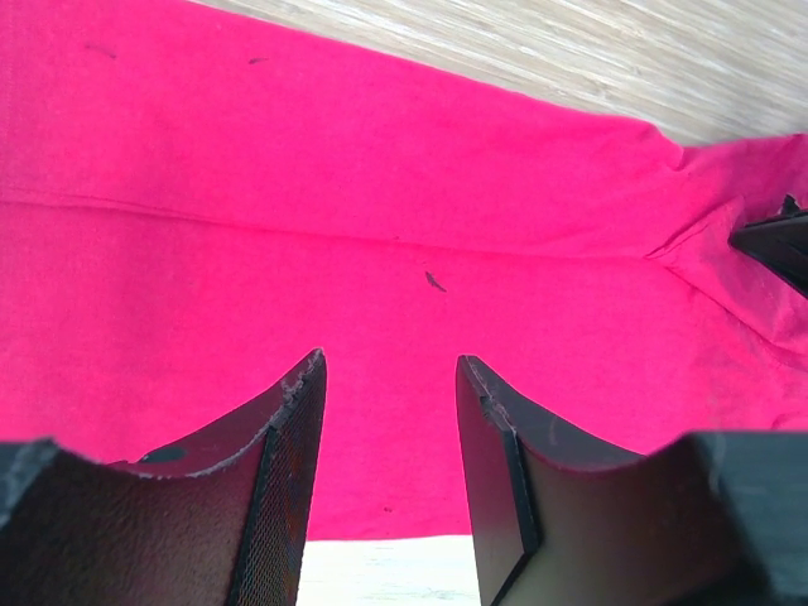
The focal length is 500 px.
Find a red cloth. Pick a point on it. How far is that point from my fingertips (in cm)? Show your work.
Where the fingertips would meet: pixel (394, 366), depth ≈ 14.9 cm
Red cloth: pixel (236, 195), depth ≈ 29.5 cm
Forward = object depth − fingertip depth = 29.5 − 14.9 = 14.6 cm
Right of the fingertips ≈ -9.7 cm
Down from the fingertips ≈ -8.4 cm
Total distance = √(forward² + right² + down²) = √(14.6² + (-9.7)² + (-8.4)²) = 19.4 cm
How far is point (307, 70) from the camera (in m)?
0.307
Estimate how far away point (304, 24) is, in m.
0.310
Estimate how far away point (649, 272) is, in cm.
38.4
